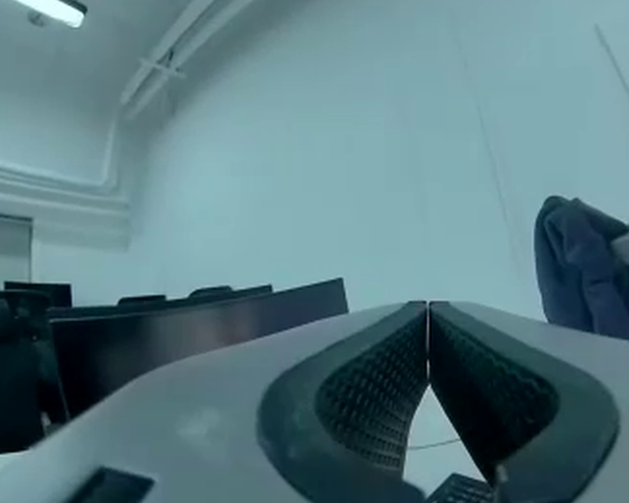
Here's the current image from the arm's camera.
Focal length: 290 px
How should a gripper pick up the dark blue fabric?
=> Pinch a fold of the fabric firmly and lift it slowly so it doesn't snag or slip.
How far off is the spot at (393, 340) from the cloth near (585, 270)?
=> 200 millimetres
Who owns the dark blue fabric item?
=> I can't tell who owns it from the photo.
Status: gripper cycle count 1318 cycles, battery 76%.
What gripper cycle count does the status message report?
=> The status message reports a gripper cycle count of 1318 cycles.
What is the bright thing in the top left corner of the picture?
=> It is a ceiling light that is switched on.
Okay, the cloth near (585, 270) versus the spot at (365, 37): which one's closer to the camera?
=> the cloth near (585, 270)
